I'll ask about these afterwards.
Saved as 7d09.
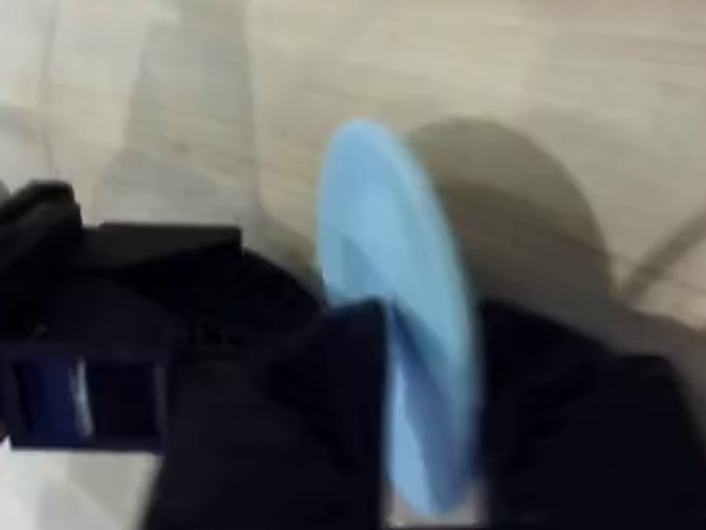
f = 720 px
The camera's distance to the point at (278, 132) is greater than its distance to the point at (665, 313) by 0.099 m.
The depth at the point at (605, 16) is 0.190 m.
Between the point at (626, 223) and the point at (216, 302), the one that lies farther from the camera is the point at (216, 302).
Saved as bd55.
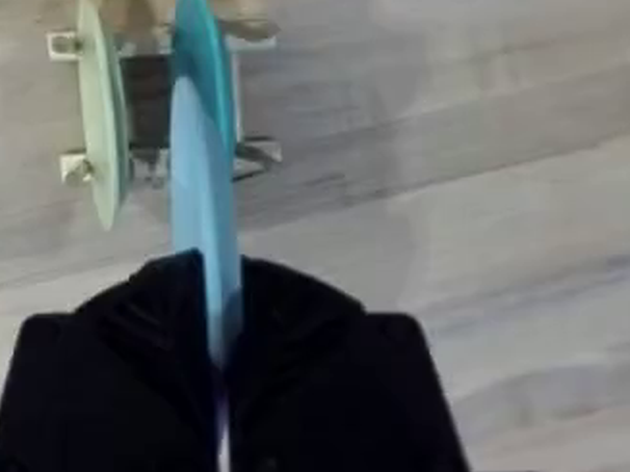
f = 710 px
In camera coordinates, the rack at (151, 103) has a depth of 0.398 m.
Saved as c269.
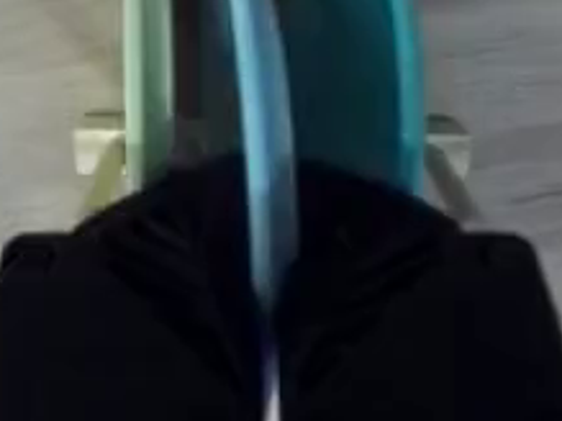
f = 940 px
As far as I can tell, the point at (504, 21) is 0.302 m from the camera.
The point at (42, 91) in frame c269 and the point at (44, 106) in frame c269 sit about 0.005 m from each other.
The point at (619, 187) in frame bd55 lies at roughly 0.479 m from the camera.
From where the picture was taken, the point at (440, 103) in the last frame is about 0.311 m away.
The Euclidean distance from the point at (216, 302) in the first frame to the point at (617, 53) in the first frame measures 0.148 m.
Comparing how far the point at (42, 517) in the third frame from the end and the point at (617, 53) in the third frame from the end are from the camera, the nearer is the point at (617, 53) in the third frame from the end.
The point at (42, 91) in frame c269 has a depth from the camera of 0.302 m.
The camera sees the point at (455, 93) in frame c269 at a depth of 0.310 m.
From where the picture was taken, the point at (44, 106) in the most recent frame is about 0.304 m away.
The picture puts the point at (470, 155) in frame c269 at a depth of 0.317 m.
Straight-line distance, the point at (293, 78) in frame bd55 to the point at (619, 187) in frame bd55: 0.222 m.
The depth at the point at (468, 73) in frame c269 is 0.308 m.
